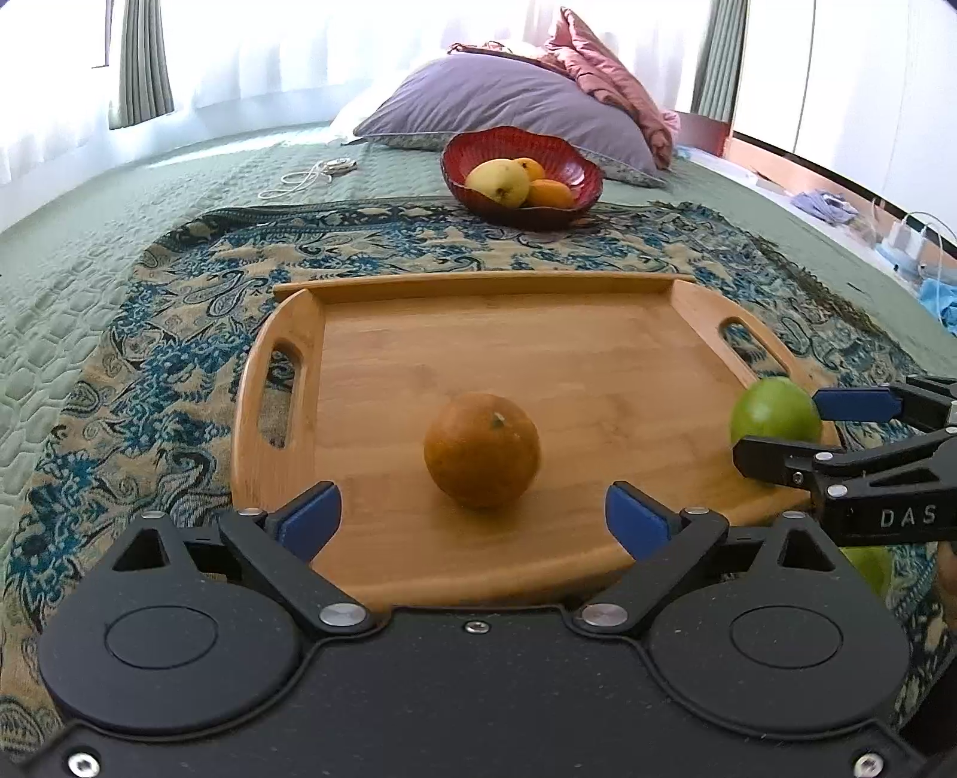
in the photo, does the wooden tray at (479, 335) have to go down or up to get to the purple pillow at (515, 101)?
A. up
B. down
A.
Thinking about the purple pillow at (515, 101), would the orange at (481, 449) need to go farther away from the camera or closer to the camera to end up in the same spot?
A. farther
B. closer
A.
Suppose the fingers open to 9 centimeters. Is the orange at (481, 449) too wide to slip between them?
A. Yes
B. No
B.
In this photo, which way must the orange at (481, 449) travel vertically to reach the red bowl at (575, 173): up or down?
A. up
B. down
A.
hey, quick one: if someone slid the red bowl at (575, 173) over to the wooden tray at (479, 335), would it be getting closer to the camera or farther from it?
A. farther
B. closer
B.
